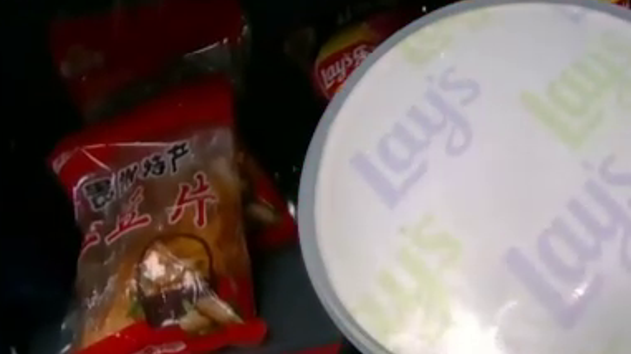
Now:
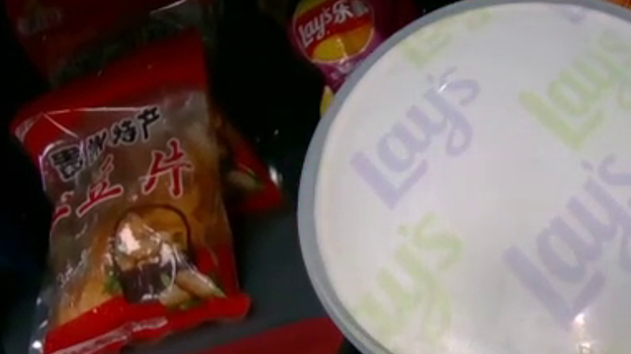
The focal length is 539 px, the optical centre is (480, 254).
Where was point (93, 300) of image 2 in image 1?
[116, 324]
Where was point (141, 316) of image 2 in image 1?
[161, 340]
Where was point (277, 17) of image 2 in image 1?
[301, 62]
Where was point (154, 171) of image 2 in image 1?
[181, 202]
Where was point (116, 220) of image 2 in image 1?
[143, 248]
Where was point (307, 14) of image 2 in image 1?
[329, 58]
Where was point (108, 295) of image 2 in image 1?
[131, 319]
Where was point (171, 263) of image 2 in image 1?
[192, 290]
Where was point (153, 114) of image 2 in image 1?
[182, 149]
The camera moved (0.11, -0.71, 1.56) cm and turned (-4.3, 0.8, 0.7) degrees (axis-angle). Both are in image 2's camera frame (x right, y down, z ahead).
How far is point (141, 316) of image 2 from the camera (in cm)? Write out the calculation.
Same point in image 1: (161, 340)
Lens distortion: small
Corrected for the turn = (161, 340) rotated by (4.3, -0.8, -0.7) degrees = (155, 303)
Shift in x = 155 - 141 = 14 px
Pixels from centre = 155 - 480 = -325 px
Depth = (focal length * move right - pixels from centre * move ahead) / shift = (539 * 0.11 - (-325) * 1.56) / 14 = (59.29 - (-507)) / 14 = 566.29 / 14 = 40.4 cm
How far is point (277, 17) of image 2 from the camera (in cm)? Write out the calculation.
Same point in image 1: (301, 62)
Lens distortion: small
Corrected for the turn = (301, 62) rotated by (4.3, -0.8, -0.7) degrees = (284, 16)
Shift in x = 284 - 277 = 7 px, too small to triangulate
Depth: about 49.2 cm
